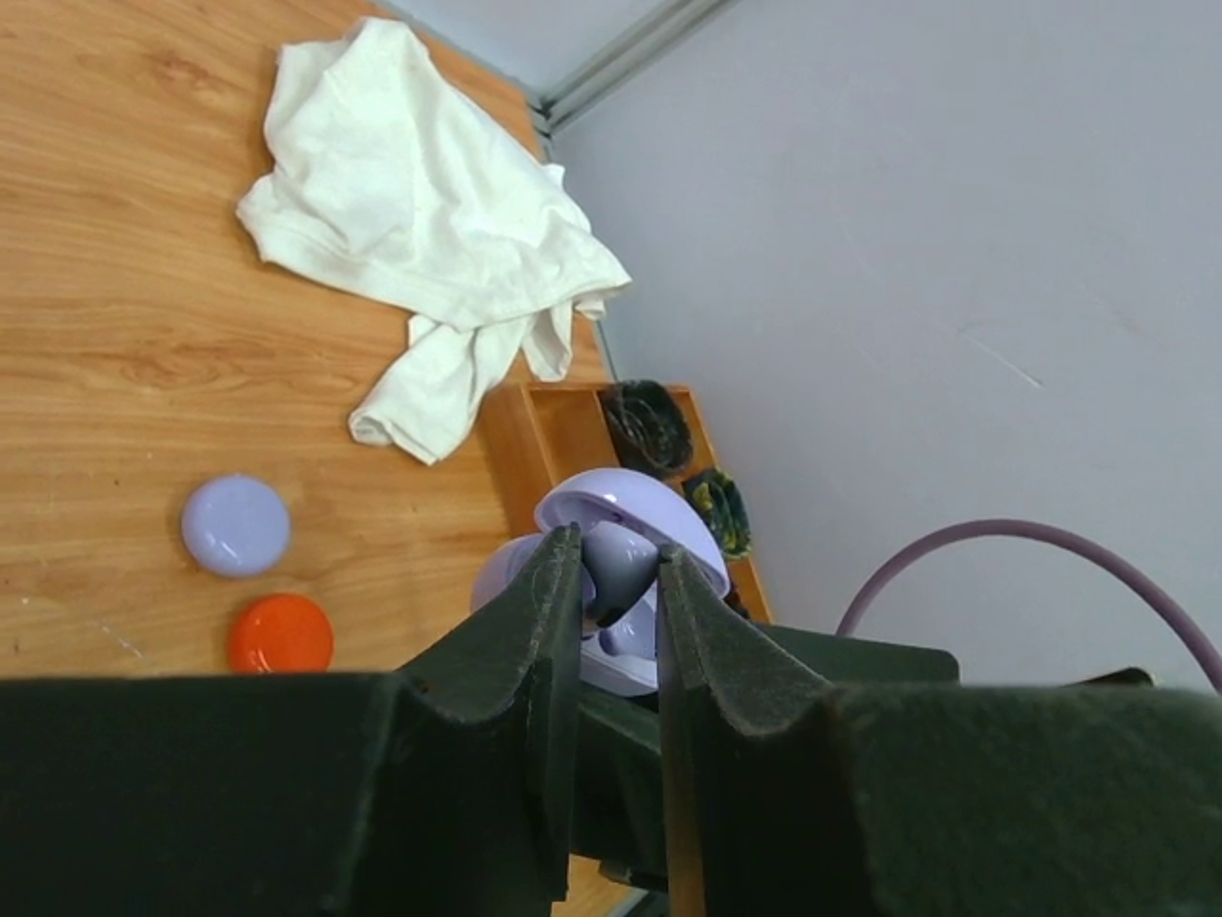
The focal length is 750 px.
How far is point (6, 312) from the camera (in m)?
0.315
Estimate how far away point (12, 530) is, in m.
0.292
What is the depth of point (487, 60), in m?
0.749
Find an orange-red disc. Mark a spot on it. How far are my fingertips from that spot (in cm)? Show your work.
Where the fingertips would meet: pixel (618, 558), depth: about 14.9 cm
Orange-red disc: pixel (281, 635), depth: about 35.0 cm
Ahead = object depth - fingertip depth = 35.0 - 14.9 = 20.1 cm
Right of the fingertips: about -16.0 cm
Down from the fingertips: about 6.2 cm
Distance = sqrt(ahead^2 + right^2 + down^2) = sqrt(20.1^2 + (-16.0)^2 + 6.2^2) = 26.4 cm
